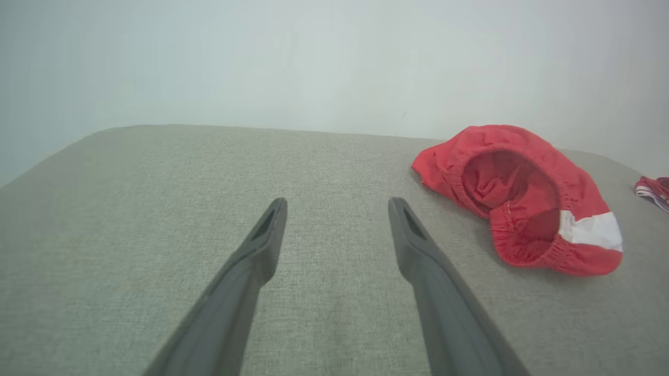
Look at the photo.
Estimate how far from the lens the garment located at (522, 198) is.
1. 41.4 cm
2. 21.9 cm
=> 2
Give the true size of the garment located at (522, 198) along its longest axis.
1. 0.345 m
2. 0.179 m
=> 2
